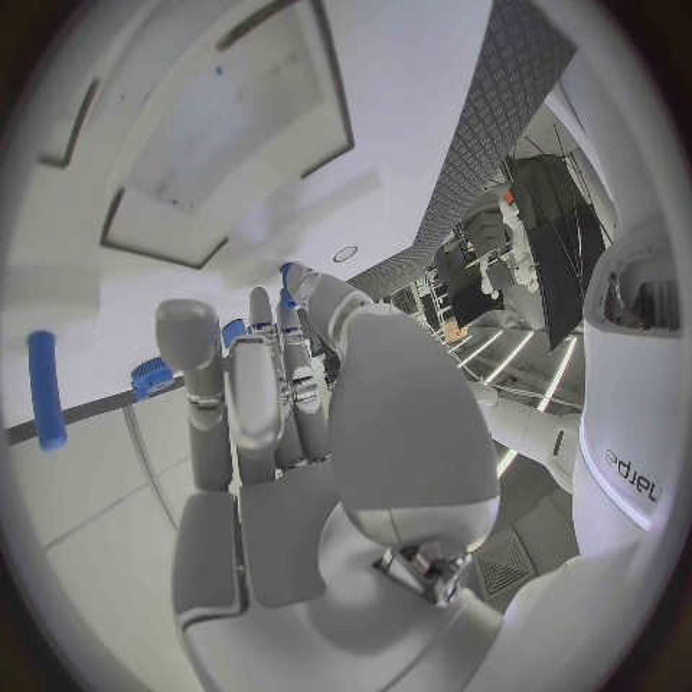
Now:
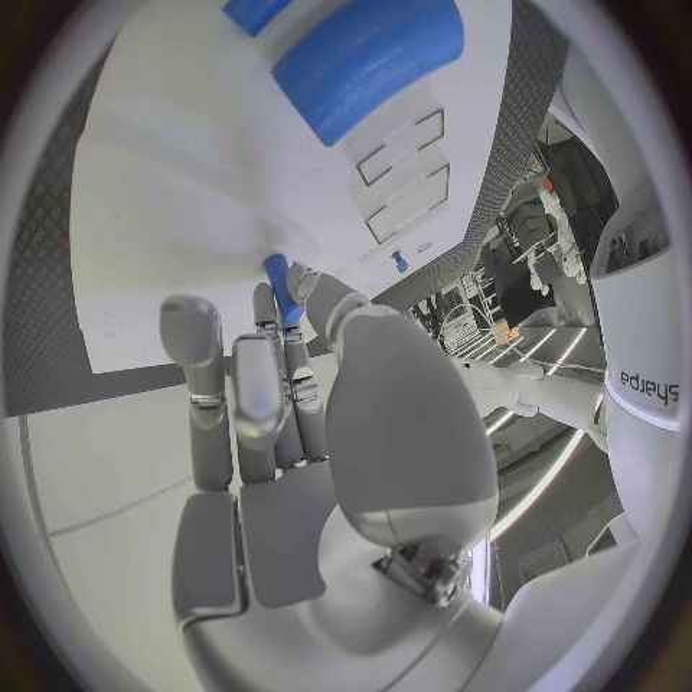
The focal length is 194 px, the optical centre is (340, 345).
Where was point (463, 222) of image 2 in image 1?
[413, 219]
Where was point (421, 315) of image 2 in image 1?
hidden
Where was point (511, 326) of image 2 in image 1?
[460, 325]
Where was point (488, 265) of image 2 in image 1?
[441, 267]
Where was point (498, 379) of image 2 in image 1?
hidden
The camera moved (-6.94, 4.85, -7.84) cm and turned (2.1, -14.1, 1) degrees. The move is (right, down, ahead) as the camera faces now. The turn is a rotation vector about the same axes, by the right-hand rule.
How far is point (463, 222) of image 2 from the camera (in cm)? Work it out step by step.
Same point in image 1: (413, 219)
Lens distortion: too large to triangulate
Estimated depth ~ 21.5 cm
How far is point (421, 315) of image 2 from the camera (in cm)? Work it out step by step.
Same point in image 1: hidden, so can't triangulate
Estimated depth ~ 84.5 cm
